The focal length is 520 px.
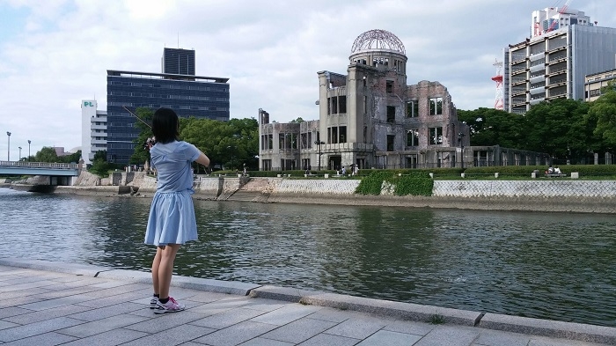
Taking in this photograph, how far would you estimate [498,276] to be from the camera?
13484 millimetres

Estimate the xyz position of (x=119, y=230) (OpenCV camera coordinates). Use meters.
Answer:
(-9.77, 2.96, 27.12)

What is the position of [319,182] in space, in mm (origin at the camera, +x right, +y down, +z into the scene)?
(1140, 1003, 54312)

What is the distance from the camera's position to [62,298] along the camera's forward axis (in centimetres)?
746

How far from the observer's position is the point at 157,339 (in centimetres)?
562

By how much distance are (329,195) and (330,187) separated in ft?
4.13

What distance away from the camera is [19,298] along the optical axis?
751 centimetres

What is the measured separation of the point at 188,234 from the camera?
690cm

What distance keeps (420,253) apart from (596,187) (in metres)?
25.6

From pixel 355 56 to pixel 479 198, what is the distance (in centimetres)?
4139

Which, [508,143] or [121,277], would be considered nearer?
[121,277]

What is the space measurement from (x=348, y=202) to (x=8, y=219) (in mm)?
27790

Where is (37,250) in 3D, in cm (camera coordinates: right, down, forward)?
(-990, 283, 1917)

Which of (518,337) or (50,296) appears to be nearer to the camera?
(518,337)

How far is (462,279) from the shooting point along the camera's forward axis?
13141mm

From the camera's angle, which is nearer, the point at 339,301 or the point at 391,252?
the point at 339,301

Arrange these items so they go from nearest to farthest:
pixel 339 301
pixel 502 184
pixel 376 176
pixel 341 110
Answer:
1. pixel 339 301
2. pixel 502 184
3. pixel 376 176
4. pixel 341 110

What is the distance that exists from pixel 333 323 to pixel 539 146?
259 feet

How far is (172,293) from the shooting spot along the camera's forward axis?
25.8 ft

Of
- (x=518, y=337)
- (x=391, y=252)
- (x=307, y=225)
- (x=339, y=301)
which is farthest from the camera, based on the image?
(x=307, y=225)

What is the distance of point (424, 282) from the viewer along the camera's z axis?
41.9 ft

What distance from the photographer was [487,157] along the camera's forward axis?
62.9m

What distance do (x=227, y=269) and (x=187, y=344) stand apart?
933cm
